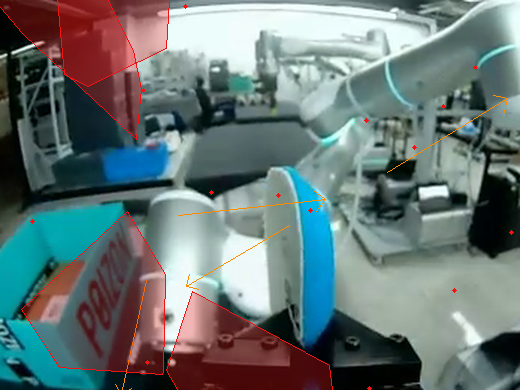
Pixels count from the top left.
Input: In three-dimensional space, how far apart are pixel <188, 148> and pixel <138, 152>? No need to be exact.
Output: 0.4m
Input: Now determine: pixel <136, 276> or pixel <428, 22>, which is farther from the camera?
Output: pixel <428, 22>
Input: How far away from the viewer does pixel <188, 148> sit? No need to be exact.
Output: 1.8m
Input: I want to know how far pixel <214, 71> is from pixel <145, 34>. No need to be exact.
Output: 1.5m
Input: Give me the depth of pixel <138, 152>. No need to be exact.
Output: 1.5m
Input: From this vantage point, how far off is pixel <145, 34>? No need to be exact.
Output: 4.4m
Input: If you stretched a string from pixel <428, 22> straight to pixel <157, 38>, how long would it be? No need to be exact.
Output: 4.4m
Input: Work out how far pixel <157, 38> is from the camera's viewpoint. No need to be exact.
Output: 4.5m
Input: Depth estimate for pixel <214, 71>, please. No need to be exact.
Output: 4.3m
